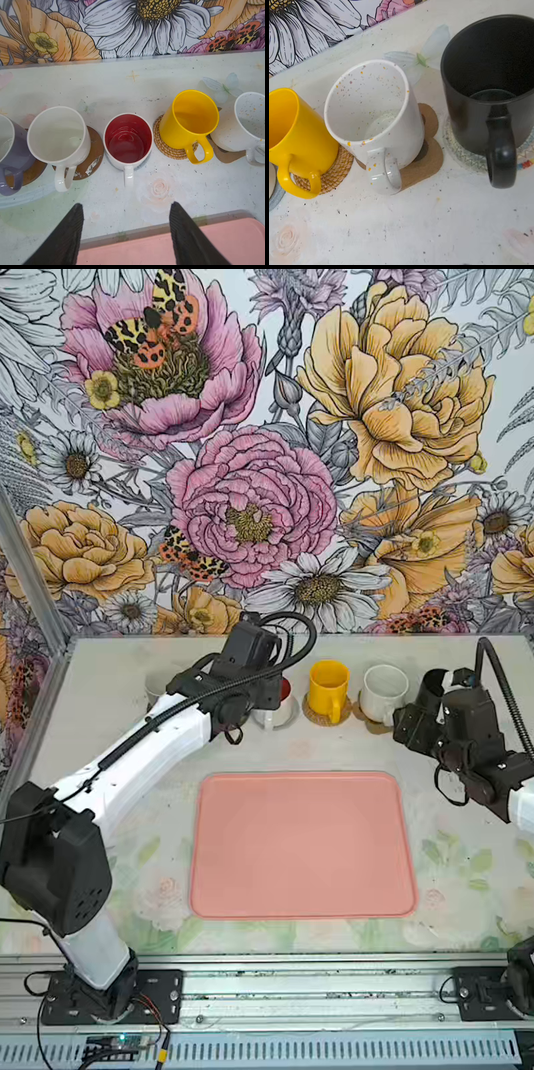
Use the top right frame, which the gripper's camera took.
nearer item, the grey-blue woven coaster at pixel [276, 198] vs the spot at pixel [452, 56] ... spot at pixel [452, 56]
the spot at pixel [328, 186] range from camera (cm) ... 30.3
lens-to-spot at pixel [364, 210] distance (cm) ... 27.7
